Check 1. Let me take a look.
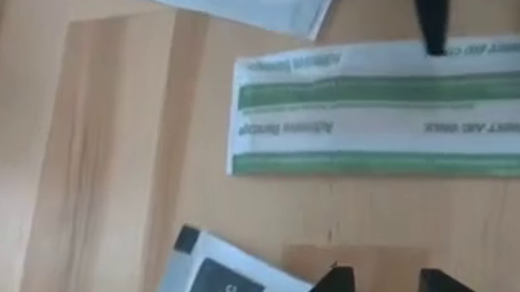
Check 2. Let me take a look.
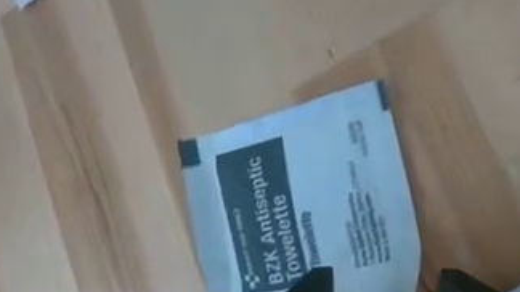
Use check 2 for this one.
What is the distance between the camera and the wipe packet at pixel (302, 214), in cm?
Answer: 12 centimeters.
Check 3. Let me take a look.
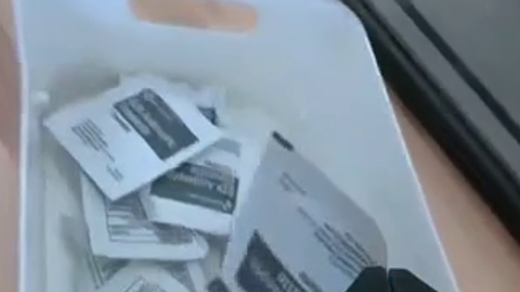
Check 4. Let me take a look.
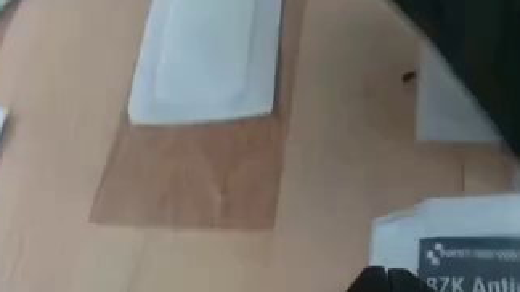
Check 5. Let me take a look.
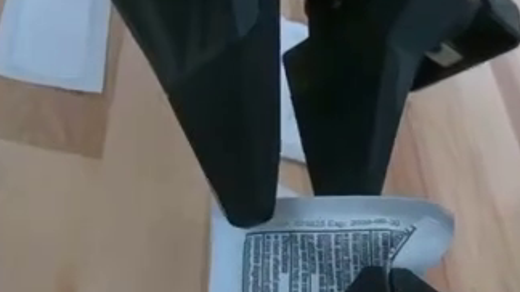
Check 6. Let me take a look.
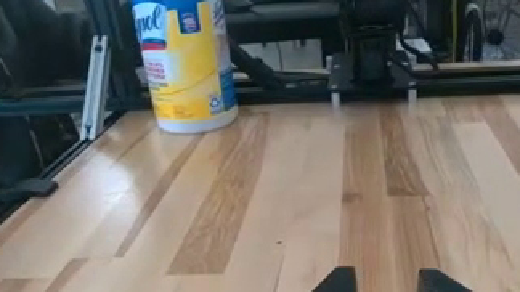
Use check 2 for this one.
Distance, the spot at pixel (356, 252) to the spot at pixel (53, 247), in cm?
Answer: 10 centimeters.
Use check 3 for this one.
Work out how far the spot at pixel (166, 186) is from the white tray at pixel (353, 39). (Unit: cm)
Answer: 11 centimeters.
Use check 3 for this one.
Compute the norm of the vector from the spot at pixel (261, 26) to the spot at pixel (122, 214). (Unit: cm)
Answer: 11 centimeters.
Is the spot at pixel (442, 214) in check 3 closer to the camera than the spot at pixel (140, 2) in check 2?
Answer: No.
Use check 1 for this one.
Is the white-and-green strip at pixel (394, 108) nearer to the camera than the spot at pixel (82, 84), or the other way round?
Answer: The white-and-green strip at pixel (394, 108).
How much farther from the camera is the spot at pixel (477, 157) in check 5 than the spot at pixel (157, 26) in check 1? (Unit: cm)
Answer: 14 centimeters.
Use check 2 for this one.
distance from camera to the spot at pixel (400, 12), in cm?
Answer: 12 centimeters.
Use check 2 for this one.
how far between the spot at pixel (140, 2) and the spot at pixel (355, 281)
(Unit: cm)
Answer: 10 centimeters.
